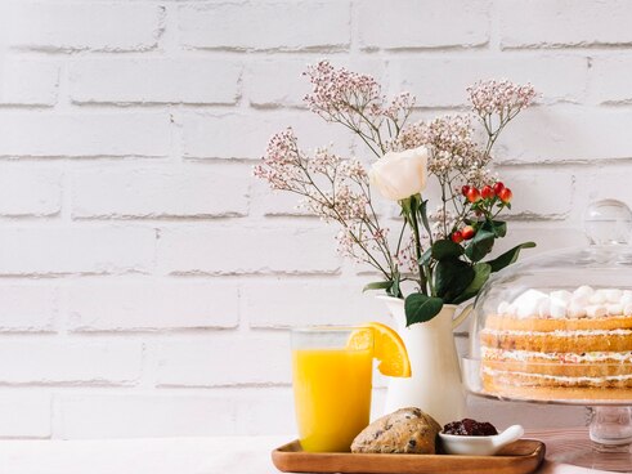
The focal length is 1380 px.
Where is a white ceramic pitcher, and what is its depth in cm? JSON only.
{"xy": [429, 365], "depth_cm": 148.4}
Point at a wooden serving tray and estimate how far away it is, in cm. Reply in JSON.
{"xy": [413, 465], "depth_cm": 131.7}
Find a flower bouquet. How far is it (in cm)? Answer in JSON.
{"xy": [402, 179], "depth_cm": 143.5}
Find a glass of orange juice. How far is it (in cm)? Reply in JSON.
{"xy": [331, 385], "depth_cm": 141.7}
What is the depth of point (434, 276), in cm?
148.8
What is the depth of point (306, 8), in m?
1.63
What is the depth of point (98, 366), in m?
1.62
